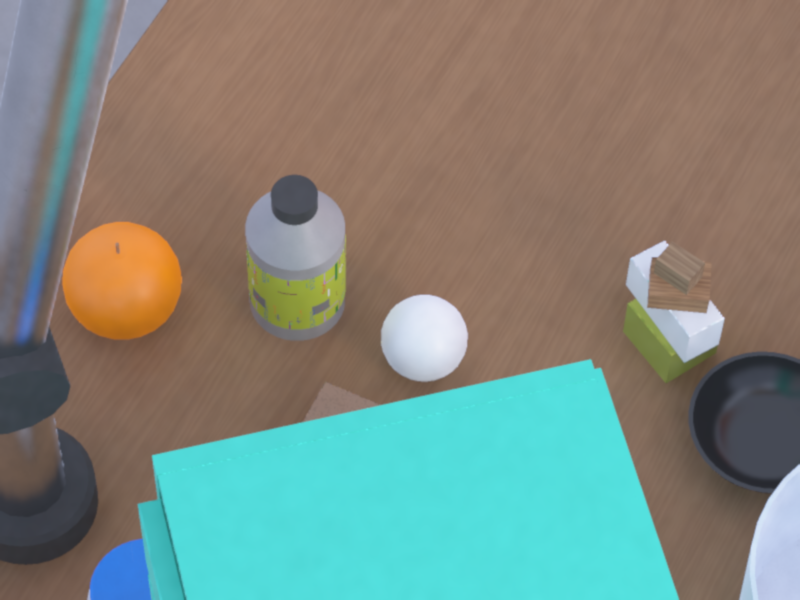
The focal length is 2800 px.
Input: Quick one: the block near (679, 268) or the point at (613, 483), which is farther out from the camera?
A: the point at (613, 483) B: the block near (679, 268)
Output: B: the block near (679, 268)
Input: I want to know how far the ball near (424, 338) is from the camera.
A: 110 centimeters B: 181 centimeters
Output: B: 181 centimeters
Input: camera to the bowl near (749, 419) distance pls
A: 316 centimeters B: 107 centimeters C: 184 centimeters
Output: C: 184 centimeters
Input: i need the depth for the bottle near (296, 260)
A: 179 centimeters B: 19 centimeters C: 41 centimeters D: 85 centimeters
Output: A: 179 centimeters
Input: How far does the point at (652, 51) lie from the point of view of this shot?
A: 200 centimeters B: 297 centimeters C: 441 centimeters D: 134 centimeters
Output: A: 200 centimeters
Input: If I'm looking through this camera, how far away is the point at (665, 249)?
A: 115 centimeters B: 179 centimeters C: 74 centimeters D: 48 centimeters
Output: B: 179 centimeters
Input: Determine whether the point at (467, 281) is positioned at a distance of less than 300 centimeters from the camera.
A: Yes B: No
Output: A: Yes
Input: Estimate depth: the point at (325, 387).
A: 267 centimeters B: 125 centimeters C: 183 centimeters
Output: C: 183 centimeters
